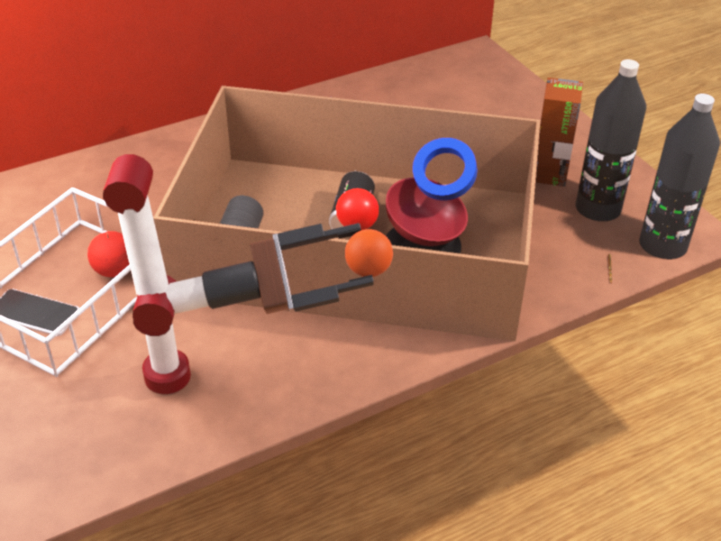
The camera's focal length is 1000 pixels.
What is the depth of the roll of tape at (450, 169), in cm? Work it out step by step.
Actual size ≈ 11.4 cm
Edges: (413, 169), (476, 169)
Size in the image = 476 − 413 = 63 px
Distance from the camera = focal length × actual size / size in the image = 1000 × 11.4 / 63 = 181.0 cm
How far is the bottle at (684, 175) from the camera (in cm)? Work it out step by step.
Actual size ≈ 8.6 cm
Edges: (658, 168), (708, 183)
Size in the image = √((708 − 658)² + (183 − 168)²) = 52 px
Distance from the camera = focal length × actual size / size in the image = 1000 × 8.6 / 52 = 165.4 cm
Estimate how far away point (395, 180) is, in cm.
196.2
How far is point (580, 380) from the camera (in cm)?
242.5
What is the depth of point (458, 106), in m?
2.161
